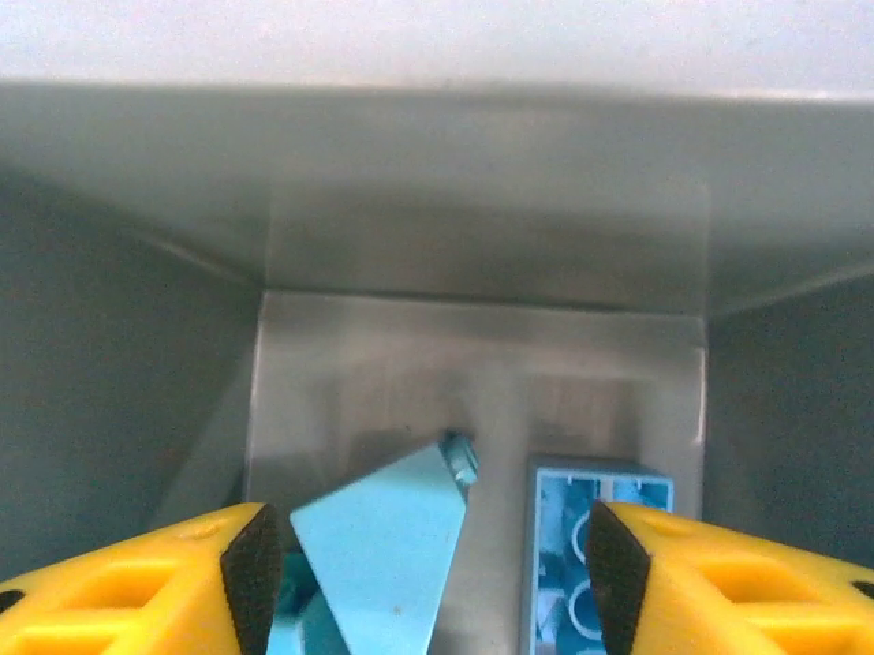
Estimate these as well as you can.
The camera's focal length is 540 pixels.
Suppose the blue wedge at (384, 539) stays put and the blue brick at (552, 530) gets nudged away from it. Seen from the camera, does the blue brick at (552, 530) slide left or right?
right
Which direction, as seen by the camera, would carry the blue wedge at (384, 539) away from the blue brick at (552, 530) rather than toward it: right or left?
left
